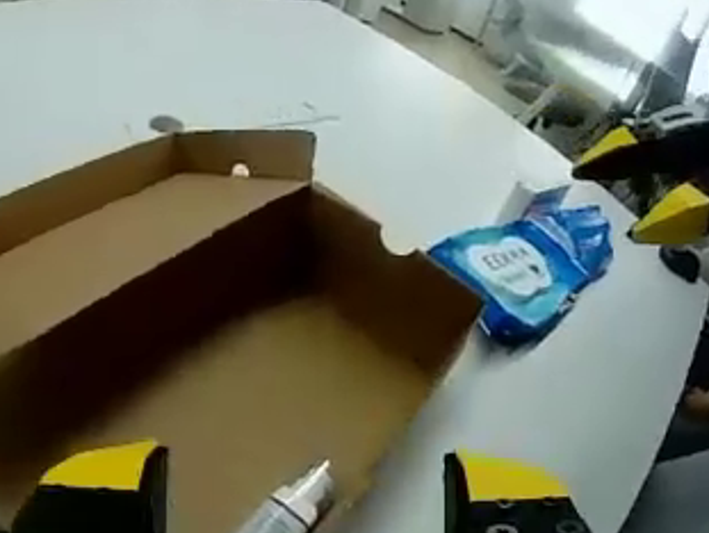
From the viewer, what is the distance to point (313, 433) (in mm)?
295

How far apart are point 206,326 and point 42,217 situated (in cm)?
15.6

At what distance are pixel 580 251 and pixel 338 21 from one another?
83.0 cm

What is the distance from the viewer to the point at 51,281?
0.236 meters

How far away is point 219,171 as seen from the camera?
0.392 metres

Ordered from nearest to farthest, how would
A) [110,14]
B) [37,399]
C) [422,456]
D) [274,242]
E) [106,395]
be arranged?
[37,399], [106,395], [422,456], [274,242], [110,14]

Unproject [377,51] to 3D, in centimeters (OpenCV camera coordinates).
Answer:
(5.5, -45.1, 94.1)

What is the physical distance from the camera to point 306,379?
32.5 cm

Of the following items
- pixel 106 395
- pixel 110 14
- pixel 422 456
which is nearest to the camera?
pixel 106 395

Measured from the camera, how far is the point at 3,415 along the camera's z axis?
0.185m

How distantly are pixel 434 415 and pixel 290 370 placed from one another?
11.1 cm

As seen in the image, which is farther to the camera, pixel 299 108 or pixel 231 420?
pixel 299 108

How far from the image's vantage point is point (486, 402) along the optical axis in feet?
1.203

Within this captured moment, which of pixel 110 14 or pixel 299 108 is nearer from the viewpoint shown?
pixel 299 108

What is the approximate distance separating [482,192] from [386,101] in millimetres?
236

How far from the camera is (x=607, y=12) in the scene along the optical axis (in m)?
3.504

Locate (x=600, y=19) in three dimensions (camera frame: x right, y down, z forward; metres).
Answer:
(2.330, -2.189, 3.571)

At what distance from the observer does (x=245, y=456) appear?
269 mm

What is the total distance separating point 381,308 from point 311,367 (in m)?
0.067

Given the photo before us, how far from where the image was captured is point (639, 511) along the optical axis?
0.331m

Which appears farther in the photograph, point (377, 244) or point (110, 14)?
point (110, 14)

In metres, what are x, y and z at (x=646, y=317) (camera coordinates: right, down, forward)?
(0.379, 0.072, 0.539)

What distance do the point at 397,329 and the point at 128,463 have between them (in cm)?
27.9
